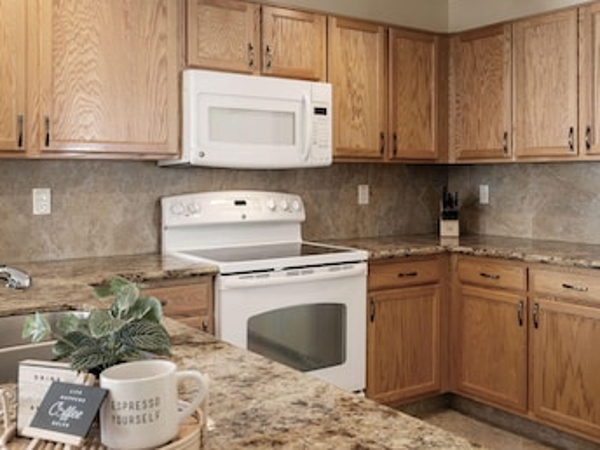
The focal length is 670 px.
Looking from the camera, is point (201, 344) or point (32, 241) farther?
point (32, 241)

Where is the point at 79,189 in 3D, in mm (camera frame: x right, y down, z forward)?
(-998, -171, 3189)

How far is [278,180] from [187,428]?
2801mm

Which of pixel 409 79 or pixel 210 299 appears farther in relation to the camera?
pixel 409 79

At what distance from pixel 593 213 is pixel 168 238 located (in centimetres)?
219

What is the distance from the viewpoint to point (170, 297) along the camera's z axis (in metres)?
2.78

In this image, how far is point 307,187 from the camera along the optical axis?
3.79 meters

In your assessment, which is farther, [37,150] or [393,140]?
[393,140]

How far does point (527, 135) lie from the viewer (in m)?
3.40

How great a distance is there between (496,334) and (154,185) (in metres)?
1.84

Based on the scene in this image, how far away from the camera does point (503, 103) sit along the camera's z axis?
354 centimetres

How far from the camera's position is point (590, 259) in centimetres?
282

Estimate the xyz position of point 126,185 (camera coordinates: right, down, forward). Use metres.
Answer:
(-0.82, -0.19, 3.30)

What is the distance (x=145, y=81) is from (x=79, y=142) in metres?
0.39

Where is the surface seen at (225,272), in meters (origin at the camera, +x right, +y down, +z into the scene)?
(-0.30, 0.20, 2.87)

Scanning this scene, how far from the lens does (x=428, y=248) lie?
11.4ft

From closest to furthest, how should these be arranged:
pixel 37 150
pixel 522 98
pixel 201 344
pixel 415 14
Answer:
pixel 201 344 < pixel 37 150 < pixel 522 98 < pixel 415 14

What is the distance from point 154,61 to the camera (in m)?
3.01

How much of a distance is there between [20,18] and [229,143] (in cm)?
99

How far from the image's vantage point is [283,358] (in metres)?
3.07

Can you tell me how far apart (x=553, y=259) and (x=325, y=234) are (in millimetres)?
1378

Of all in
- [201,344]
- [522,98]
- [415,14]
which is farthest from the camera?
[415,14]

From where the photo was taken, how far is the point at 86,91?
9.42ft
